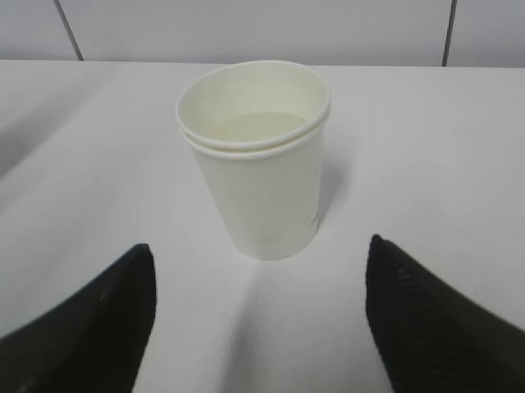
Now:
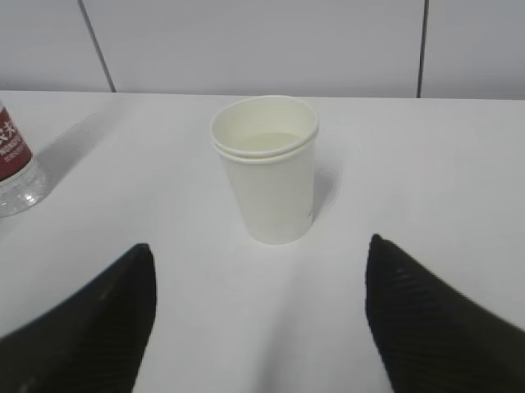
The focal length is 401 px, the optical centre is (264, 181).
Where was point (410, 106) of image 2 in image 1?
[435, 78]
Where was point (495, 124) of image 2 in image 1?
out of view
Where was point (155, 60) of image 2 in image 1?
[127, 23]
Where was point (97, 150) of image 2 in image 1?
[55, 131]
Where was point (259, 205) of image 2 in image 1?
[248, 212]
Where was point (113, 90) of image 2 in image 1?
[80, 58]
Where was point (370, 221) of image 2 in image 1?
[393, 229]
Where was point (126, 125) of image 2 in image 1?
[92, 101]
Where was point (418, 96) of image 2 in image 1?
[445, 64]
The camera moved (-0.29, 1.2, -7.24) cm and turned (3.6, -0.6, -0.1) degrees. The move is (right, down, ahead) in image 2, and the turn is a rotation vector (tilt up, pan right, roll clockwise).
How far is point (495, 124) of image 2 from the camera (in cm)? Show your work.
Match in image 1: out of view, so can't triangulate
Depth ≈ 37.0 cm
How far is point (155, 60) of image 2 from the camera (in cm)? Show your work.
Match in image 1: (127, 23)
Lens distortion: small
Corrected for the turn = (127, 23) rotated by (-3.6, 0.6, 0.1) degrees = (135, 52)
Parallax in x = 135 − 155 = -20 px
Pixels from centre = 135 − 264 = -129 px
Depth = (focal length × move right − pixels from centre × move ahead) / parallax = (401 × (-0.29) − (-129) × (-7.24)) / (-20) = (-116.29 − 933.96) / (-20) = -1050.25 / (-20) = 52.5 cm
